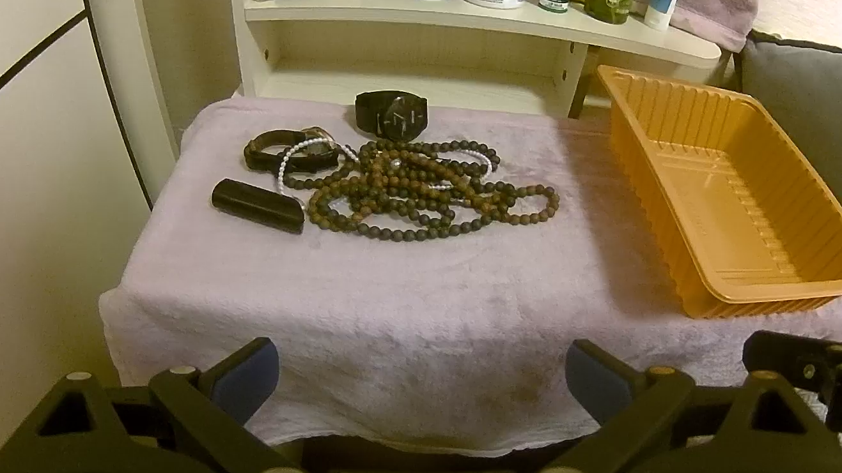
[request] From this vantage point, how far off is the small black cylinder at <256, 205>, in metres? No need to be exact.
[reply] 0.31m
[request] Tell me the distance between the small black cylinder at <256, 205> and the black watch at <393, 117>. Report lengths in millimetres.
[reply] 135mm
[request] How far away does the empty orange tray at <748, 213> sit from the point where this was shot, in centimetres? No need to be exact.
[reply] 38cm
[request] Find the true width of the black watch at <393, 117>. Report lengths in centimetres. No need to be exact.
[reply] 6cm
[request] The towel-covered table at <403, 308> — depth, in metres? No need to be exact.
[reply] 0.28m
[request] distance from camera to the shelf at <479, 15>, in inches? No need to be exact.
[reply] 15in
